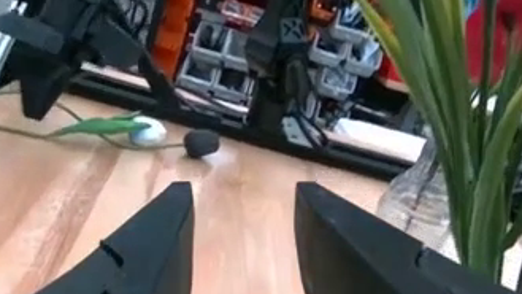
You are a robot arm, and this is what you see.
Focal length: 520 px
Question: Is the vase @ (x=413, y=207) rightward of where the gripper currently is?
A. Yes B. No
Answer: A

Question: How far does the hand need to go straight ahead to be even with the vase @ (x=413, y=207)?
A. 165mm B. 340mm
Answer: B

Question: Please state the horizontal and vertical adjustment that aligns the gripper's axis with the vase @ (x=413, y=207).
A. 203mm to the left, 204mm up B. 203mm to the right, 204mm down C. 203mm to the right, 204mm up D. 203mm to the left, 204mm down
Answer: B

